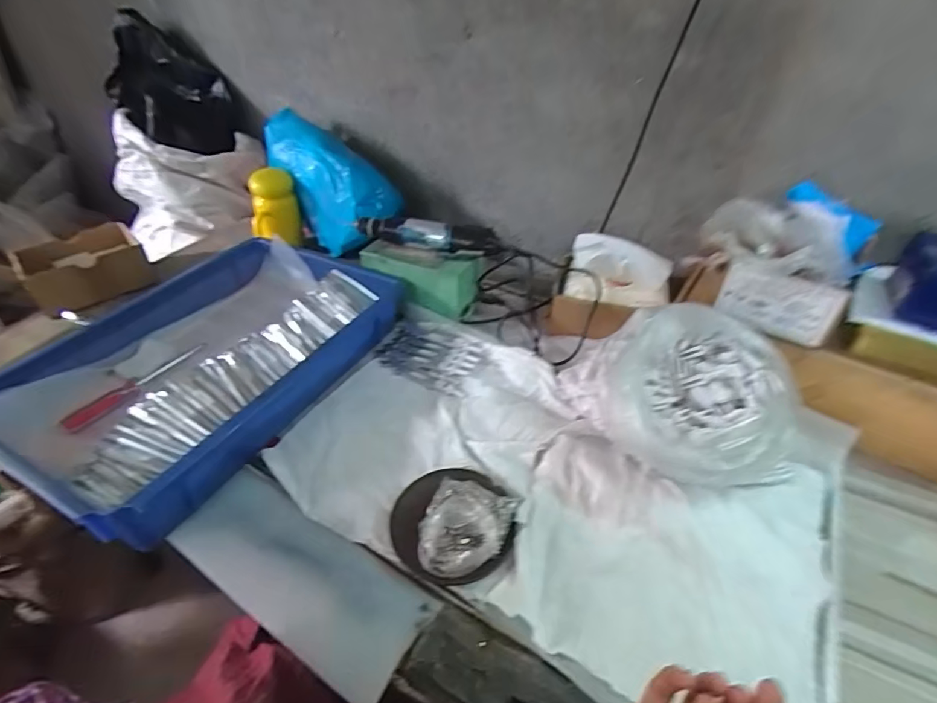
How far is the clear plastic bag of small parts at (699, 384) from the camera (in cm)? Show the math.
Edge pixels: (599, 396), (798, 396)
Real size parallel to the image plane ~ 20.0 cm
Apparent size = 798 - 599 = 199 px
Focal length ~ 480 px
Depth = focal length * real size / apparent size = 480 * 20.0 / 199 = 48.2 cm
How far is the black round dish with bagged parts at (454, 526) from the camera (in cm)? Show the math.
Edge pixels: (389, 526), (516, 526)
Real size parallel to the image plane ~ 11.7 cm
Apparent size = 516 - 389 = 127 px
Depth = focal length * real size / apparent size = 480 * 11.7 / 127 = 44.2 cm
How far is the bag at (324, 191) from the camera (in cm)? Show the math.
Edge pixels: (265, 123), (367, 242)
Real size parallel to the image plane ~ 27.1 cm
Apparent size = sqrt((367 - 265)**2 + (242 - 123)**2) = 157 px
Depth = focal length * real size / apparent size = 480 * 27.1 / 157 = 82.9 cm
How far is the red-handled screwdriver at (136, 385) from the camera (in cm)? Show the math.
Edge pixels: (63, 429), (201, 349)
Real size parallel to the image plane ~ 19.3 cm
Apparent size = sqrt((201 - 63)**2 + (429 - 349)**2) = 160 px
Depth = focal length * real size / apparent size = 480 * 19.3 / 160 = 57.9 cm
